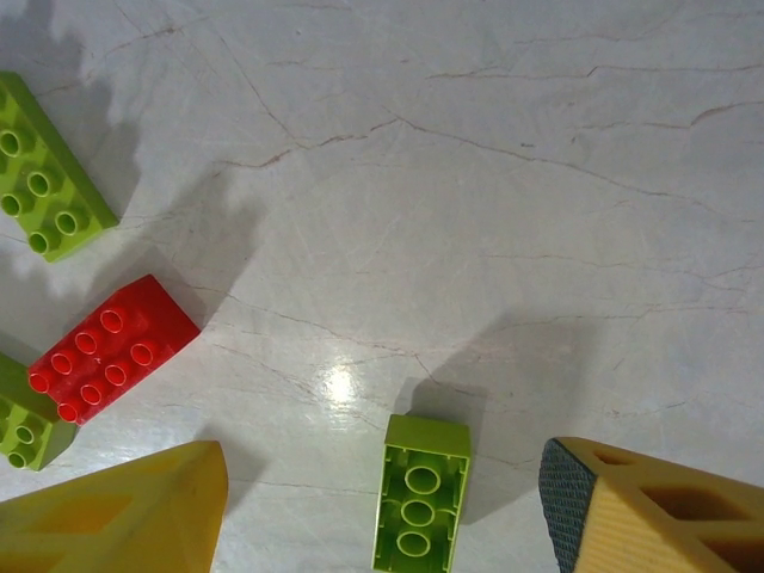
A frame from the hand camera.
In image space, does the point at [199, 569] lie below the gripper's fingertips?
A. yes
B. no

A

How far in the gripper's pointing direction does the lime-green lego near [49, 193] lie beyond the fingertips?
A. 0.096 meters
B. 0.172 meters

A

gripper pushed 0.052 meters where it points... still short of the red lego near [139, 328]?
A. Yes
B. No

A

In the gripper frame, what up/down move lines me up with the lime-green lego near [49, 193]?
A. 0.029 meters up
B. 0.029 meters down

A

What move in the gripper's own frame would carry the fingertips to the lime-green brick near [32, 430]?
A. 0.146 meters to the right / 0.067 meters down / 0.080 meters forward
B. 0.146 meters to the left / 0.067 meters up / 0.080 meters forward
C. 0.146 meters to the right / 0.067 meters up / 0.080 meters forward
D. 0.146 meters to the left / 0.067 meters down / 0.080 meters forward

D

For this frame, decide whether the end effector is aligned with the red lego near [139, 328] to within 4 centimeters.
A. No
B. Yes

A

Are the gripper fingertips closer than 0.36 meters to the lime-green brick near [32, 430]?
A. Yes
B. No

A

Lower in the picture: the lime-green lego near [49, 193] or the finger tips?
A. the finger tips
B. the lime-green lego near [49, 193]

A

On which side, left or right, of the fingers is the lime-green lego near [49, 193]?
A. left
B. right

A

